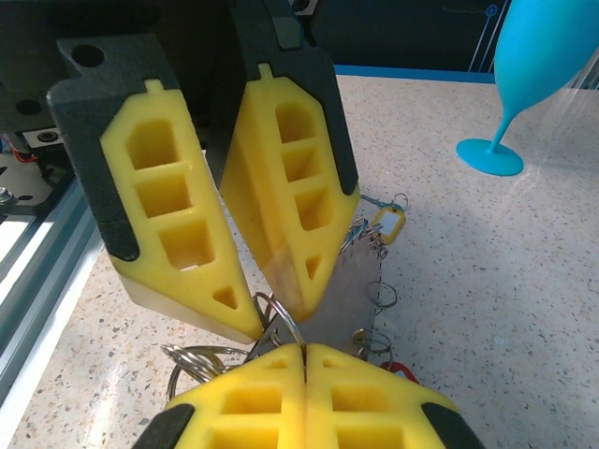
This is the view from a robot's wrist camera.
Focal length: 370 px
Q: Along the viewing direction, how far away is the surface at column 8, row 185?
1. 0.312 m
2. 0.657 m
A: 1. 0.312 m
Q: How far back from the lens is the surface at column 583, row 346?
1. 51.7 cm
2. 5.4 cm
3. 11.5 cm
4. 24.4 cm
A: 4. 24.4 cm
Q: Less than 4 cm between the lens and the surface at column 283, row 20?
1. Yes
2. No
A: 2. No
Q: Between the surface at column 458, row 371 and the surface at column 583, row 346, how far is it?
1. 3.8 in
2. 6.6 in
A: 1. 3.8 in
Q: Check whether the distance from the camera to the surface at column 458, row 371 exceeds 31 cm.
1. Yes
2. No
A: 2. No
